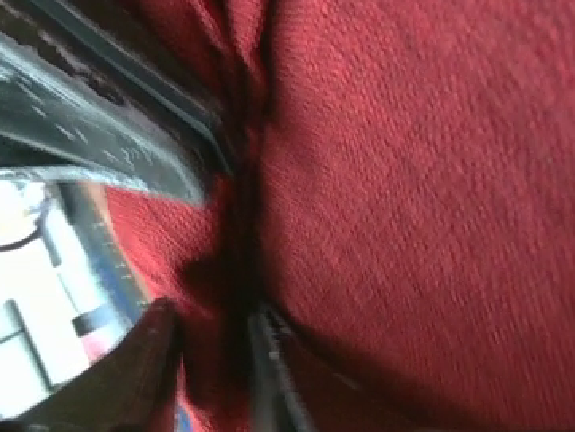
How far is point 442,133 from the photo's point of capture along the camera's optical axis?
74 millimetres

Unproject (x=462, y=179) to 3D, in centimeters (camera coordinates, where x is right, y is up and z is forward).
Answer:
(2.0, 0.4, 7.4)

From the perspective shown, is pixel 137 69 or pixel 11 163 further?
pixel 11 163

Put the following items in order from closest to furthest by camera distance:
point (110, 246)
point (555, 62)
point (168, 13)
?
1. point (555, 62)
2. point (168, 13)
3. point (110, 246)

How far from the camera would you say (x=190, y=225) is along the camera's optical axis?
0.115 meters

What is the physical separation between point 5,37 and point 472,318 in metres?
0.076

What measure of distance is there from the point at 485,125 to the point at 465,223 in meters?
0.014

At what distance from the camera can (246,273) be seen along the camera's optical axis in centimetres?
12.9

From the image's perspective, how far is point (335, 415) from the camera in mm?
83

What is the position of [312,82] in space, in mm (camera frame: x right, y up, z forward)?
(3, 19, 90)

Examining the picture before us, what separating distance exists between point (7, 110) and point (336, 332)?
0.072 metres

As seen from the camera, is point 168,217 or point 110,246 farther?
point 110,246

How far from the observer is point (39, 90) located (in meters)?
0.097

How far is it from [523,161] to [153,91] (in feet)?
0.180

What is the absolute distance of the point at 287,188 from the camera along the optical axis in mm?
107

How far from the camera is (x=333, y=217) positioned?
99 mm

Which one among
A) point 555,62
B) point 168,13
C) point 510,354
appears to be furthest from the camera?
point 168,13

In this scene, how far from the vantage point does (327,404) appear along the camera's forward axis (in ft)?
0.291

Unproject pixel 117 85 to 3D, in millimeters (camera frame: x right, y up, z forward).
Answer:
(-26, 20, 92)

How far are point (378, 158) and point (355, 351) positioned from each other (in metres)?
0.038

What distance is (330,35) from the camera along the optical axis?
84 mm

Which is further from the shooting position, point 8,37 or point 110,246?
point 110,246

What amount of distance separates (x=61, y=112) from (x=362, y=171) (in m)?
0.049
